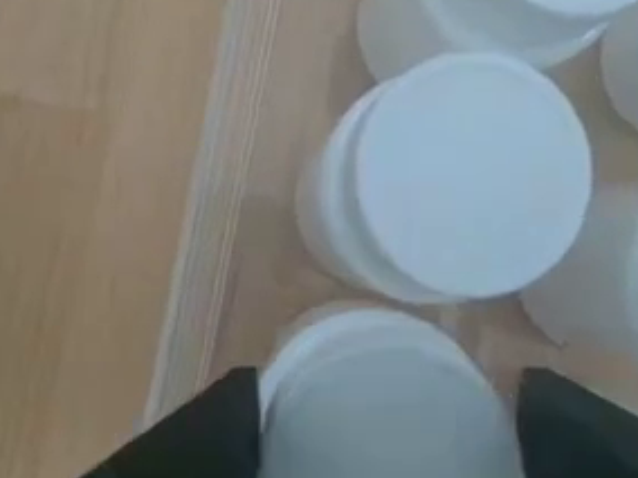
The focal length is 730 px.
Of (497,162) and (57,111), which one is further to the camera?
(57,111)

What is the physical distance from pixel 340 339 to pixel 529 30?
54 millimetres

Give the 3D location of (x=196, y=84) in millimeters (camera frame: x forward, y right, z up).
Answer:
(168, -28, 35)

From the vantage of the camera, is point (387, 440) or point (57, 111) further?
point (57, 111)

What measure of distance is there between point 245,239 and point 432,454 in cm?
8.1

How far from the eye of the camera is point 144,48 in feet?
0.547

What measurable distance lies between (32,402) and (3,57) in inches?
3.03

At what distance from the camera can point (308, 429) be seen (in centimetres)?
9.9

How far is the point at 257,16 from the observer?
170mm

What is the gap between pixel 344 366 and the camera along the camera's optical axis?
0.100m

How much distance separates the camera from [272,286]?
0.169m

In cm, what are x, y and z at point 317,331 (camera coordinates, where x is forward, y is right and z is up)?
(11.7, 0.0, -1.5)

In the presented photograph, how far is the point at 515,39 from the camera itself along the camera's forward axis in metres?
0.114

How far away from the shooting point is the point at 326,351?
0.104m

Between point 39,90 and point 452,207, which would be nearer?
point 452,207

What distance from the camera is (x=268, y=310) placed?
16.9 cm

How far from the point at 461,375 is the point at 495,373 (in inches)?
3.04

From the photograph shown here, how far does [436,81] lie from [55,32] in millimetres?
100

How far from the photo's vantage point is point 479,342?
0.175 m

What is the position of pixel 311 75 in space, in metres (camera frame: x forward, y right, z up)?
(0.172, -0.002, 0.037)

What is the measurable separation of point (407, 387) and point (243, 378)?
23 mm
